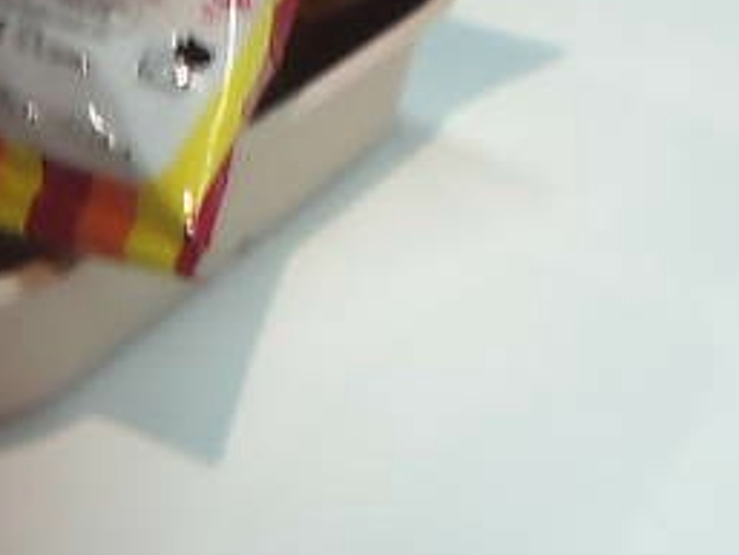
If you measured from the camera, would the spot at pixel (734, 335) or the spot at pixel (185, 173) be closer?
A) the spot at pixel (185, 173)
B) the spot at pixel (734, 335)
A) the spot at pixel (185, 173)
If you measured from the camera, would the spot at pixel (553, 148) or the spot at pixel (18, 346) be closer?
A) the spot at pixel (18, 346)
B) the spot at pixel (553, 148)
A) the spot at pixel (18, 346)
If you measured from the camera, would the spot at pixel (507, 191) or the spot at pixel (622, 496) be closer?
A) the spot at pixel (507, 191)
B) the spot at pixel (622, 496)
B) the spot at pixel (622, 496)
Give me the depth of the spot at pixel (254, 50).
A) 236 millimetres
B) 369 millimetres
A) 236 millimetres
